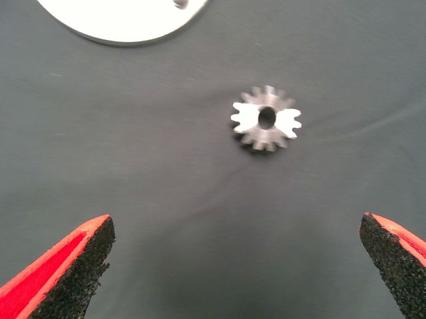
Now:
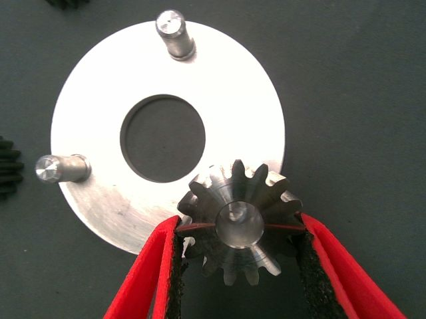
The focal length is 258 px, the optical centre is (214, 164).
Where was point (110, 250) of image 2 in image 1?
[83, 40]
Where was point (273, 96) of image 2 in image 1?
out of view
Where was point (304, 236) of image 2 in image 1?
on the gripper
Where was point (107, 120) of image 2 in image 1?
out of view
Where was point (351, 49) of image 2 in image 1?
out of view
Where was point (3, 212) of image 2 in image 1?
out of view
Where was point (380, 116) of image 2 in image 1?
out of view
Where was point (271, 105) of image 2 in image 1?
out of view
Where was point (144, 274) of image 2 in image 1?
on the gripper
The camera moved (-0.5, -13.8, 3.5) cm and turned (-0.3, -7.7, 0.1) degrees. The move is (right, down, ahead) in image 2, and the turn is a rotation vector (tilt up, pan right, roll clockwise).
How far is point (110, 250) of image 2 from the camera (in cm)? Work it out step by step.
In image 1: (83, 40)
Lens distortion: small
With the camera's turn undone = (83, 40) rotated by (0.3, 7.7, -0.1) degrees = (124, 46)
Parallax in y = 46 − 250 = -204 px
Pixels from centre = 46 − 164 = -118 px
Depth = (focal length × move down − pixels from centre × move ahead) ÷ parallax = (258 × (-13.8) − (-118) × 3.5) ÷ (-204) = (-3560.4 − (-413)) ÷ (-204) = -3147.4 ÷ (-204) = 15.4 cm
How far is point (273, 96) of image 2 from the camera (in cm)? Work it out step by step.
In image 1: out of view, so can't triangulate
Depth ≈ 13.9 cm
